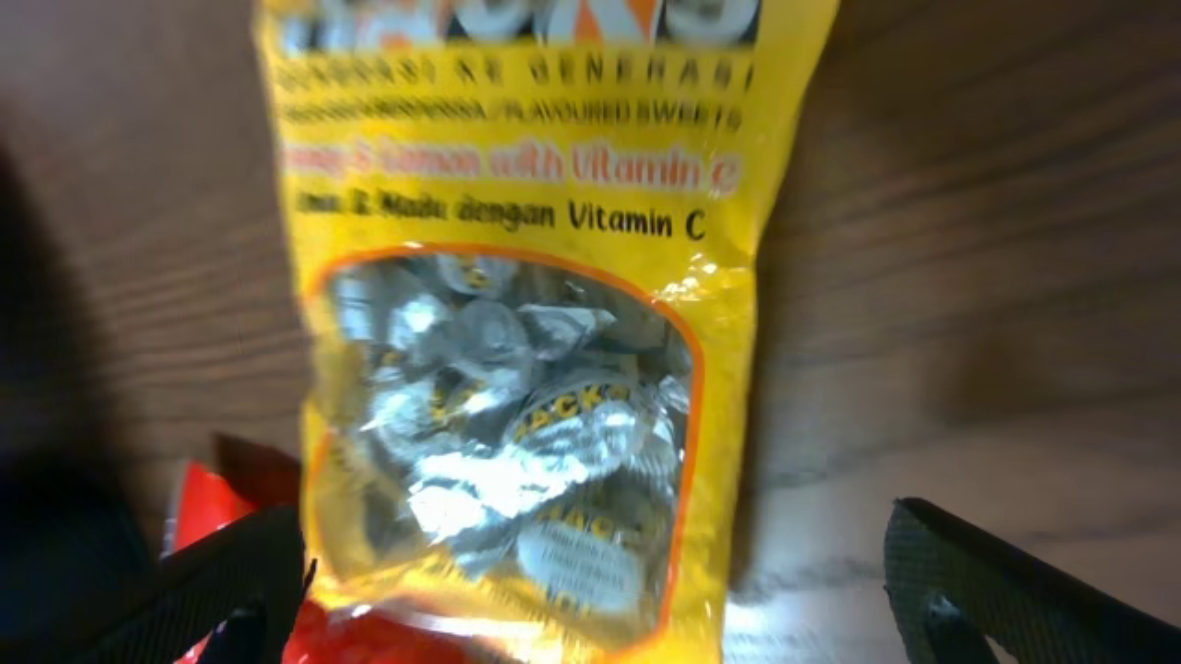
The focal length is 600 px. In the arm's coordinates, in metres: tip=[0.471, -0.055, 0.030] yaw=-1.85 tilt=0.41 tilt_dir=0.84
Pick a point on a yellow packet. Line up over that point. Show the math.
Yellow packet: pixel (536, 144)
Where the gripper would land: (613, 503)
Gap right in the picture ≈ -0.016 m
Gap up in the picture ≈ 0.062 m
Picture right, in the arm's axes = (cos(yaw), sin(yaw)) = (cos(-1.85), sin(-1.85)) = (-0.276, -0.961)
Picture up, in the arm's axes = (-sin(yaw), cos(yaw)) = (0.961, -0.276)
Move = gap right × picture right + gap up × picture up = -0.016 × (-0.276, -0.961) + 0.062 × (0.961, -0.276) = (0.064, -0.002) m
Goal = tip + move = (0.471, -0.055) + (0.064, -0.002) = (0.535, -0.057) m
Length of the move = √(0.064² + (-0.002)²) = 0.064 m
Lined up to begin with (within 0.02 m)? 0.064 ≥ 0.02, so no
